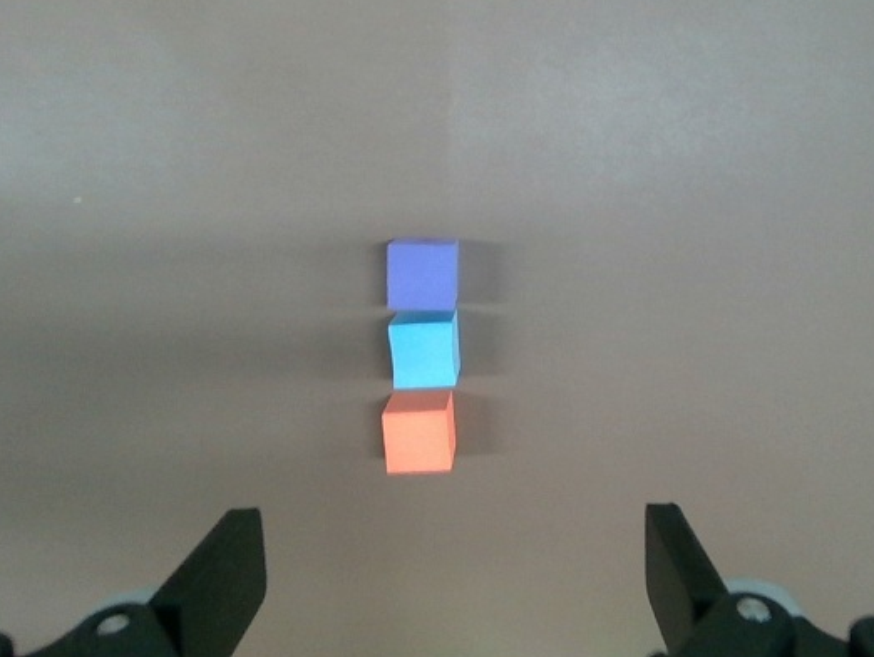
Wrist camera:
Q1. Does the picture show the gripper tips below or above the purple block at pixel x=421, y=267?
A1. below

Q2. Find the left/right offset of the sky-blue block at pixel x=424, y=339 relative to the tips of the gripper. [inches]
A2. 2.1 in left

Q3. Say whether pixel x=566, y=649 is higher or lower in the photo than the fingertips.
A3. lower

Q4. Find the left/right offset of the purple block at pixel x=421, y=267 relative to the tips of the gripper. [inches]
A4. 2.2 in left

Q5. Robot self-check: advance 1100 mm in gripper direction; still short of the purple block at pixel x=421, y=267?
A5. no

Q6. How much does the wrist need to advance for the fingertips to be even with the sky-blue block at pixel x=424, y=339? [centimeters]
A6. 43.7 cm

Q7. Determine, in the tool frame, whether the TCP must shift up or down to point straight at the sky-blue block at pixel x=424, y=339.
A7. down

